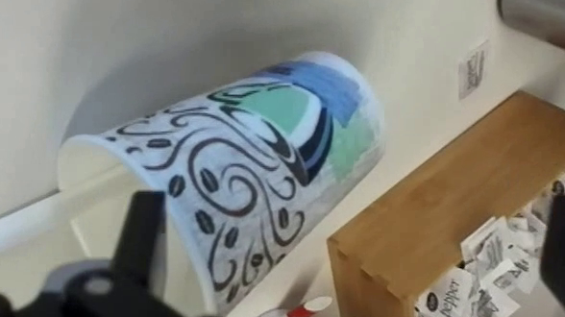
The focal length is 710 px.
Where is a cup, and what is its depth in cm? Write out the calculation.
Position in the image: (259, 149)
Endpoints: (200, 95), (265, 276)
Span in pixels = sqrt((265 - 200)**2 + (276 - 95)**2) = 192 px
Physical span ~ 6.8 cm
Depth = focal length * physical span / span in pixels = 710 * 6.8 / 192 = 25.1 cm
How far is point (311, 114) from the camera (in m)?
0.259
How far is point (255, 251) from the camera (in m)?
0.232
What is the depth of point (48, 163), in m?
0.266
